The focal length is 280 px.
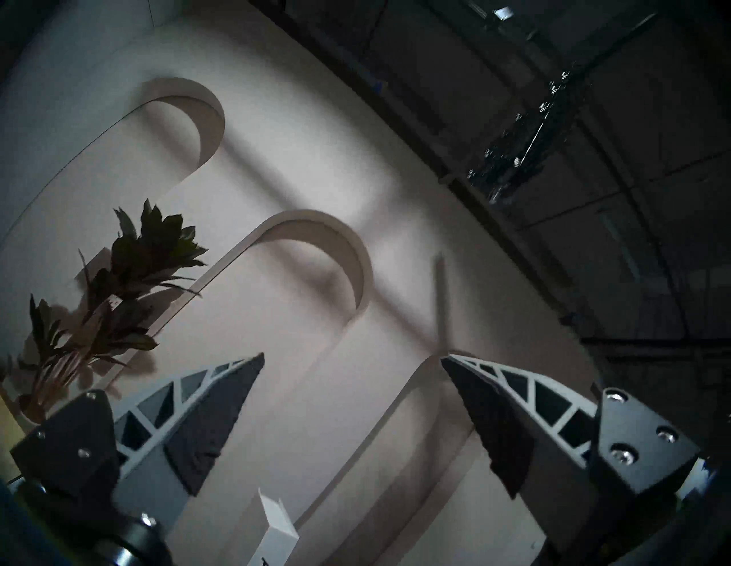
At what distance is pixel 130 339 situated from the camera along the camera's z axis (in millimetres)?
1215

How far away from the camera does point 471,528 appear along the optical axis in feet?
5.411

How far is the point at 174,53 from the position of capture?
4.980ft

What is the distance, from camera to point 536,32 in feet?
4.856

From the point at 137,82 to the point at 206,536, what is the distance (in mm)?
2752

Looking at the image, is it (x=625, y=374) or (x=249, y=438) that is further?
(x=625, y=374)

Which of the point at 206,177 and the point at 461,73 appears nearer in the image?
the point at 206,177

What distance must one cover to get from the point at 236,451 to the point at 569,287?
185.90 inches

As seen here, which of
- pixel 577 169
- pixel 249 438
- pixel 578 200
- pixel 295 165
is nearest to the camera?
pixel 249 438

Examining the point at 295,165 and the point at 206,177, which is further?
the point at 295,165

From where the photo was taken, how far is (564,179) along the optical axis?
3031mm

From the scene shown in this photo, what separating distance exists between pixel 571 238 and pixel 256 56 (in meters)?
4.166

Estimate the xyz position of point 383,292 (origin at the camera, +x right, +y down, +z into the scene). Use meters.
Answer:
(0.159, 0.069, 1.733)

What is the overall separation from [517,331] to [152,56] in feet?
10.803

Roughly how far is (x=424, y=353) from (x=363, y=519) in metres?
1.195

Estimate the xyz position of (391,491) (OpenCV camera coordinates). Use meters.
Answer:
(0.222, 1.431, 1.734)

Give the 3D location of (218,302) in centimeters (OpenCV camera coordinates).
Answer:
(-83.4, 12.5, 160.4)

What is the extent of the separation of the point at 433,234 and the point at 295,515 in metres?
1.923

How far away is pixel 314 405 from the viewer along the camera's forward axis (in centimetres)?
149.7

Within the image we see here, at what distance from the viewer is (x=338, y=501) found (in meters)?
1.619

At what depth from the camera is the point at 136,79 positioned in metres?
1.414

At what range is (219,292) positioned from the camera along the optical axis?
5.297ft

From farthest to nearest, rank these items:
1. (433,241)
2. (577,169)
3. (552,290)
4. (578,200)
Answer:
(578,200) > (577,169) > (552,290) > (433,241)
